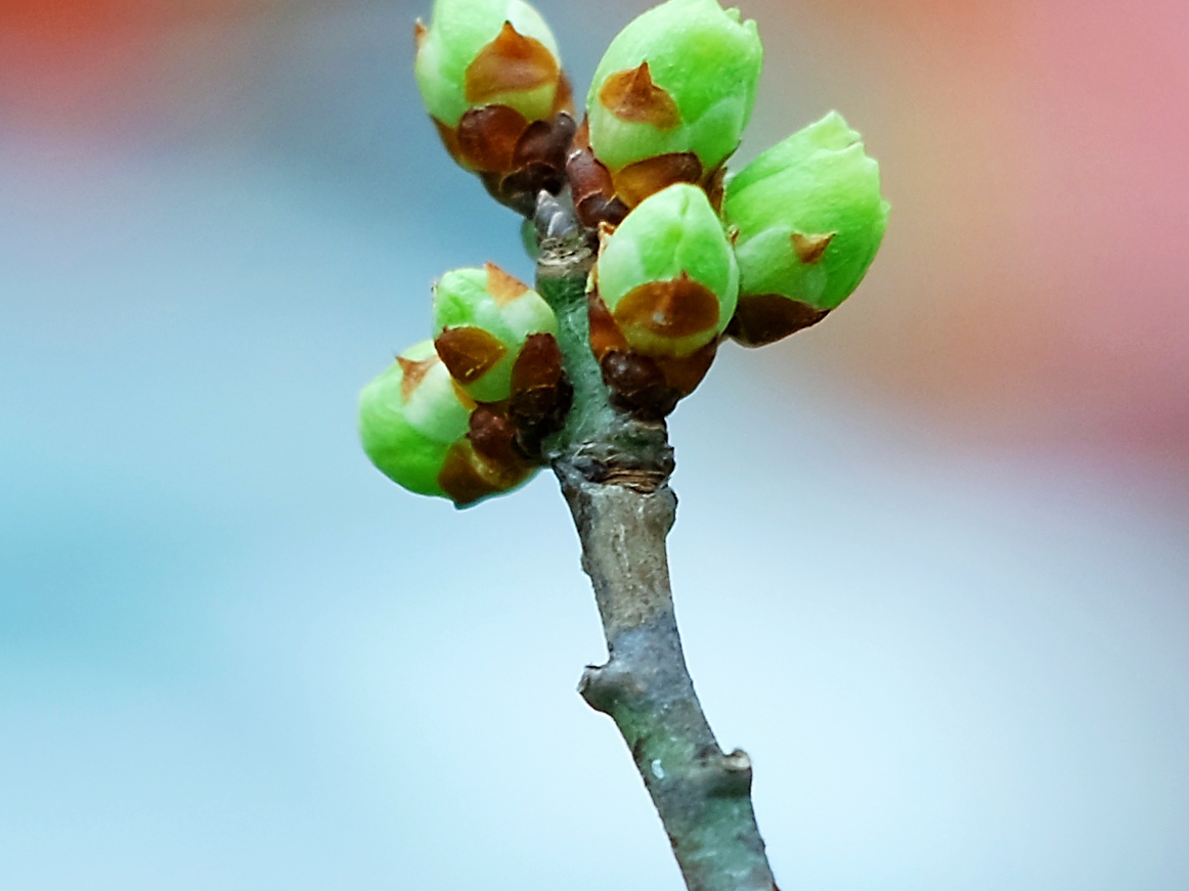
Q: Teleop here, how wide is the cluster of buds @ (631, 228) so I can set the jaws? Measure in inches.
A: about 0.8 inches
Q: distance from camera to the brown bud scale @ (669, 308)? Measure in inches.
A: about 2.5 inches
